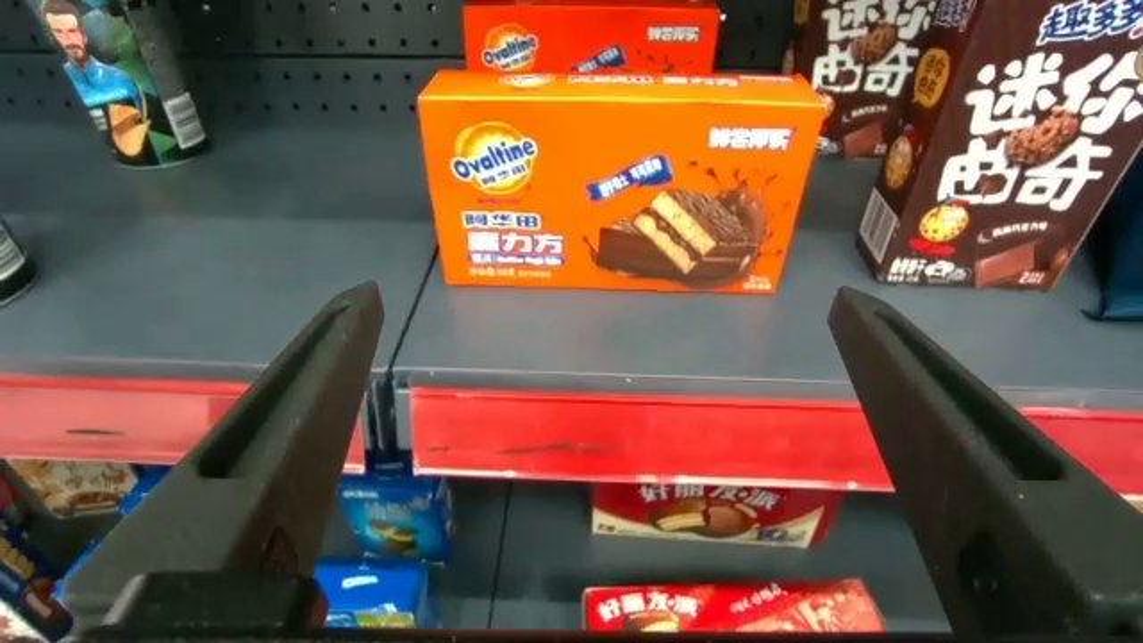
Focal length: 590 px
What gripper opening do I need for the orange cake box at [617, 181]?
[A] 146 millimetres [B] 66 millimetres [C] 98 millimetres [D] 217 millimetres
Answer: C
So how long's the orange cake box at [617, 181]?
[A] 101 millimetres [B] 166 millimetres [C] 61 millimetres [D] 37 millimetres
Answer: B
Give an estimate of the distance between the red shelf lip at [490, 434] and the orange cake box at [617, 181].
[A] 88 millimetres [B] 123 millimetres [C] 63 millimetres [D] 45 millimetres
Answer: B
